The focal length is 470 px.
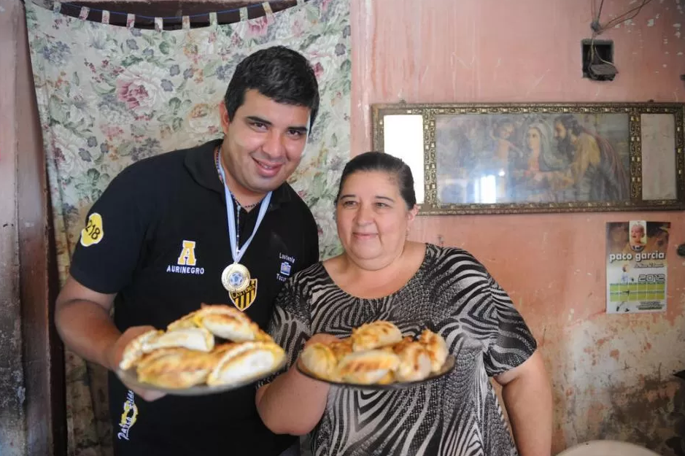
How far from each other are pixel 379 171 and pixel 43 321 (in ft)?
7.39

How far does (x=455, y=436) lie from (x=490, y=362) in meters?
0.32

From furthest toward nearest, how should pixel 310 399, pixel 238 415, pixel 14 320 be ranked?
pixel 14 320, pixel 238 415, pixel 310 399

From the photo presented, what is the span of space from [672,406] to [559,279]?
3.64 ft

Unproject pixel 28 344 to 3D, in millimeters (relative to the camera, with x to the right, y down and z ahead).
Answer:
(-1809, 672, 2686)

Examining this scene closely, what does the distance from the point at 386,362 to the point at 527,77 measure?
2403 mm

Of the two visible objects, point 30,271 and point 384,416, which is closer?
point 384,416

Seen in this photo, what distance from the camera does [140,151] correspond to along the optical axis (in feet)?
9.10

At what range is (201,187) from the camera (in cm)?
185

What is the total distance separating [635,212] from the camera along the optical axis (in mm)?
3014

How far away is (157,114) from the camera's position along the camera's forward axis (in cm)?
277

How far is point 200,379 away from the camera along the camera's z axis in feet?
3.48

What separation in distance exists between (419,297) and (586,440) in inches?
85.2

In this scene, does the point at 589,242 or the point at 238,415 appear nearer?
the point at 238,415

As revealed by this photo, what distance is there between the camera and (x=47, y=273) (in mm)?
2708

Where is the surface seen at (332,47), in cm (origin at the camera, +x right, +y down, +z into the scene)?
(-6, -108, 280)

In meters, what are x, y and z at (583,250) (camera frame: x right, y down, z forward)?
(1.54, 0.14, 3.00)

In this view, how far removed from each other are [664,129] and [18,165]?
3.92 m

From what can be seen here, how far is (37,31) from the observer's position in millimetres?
2636

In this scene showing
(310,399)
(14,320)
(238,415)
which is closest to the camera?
(310,399)

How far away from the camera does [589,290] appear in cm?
301

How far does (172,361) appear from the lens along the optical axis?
3.52ft
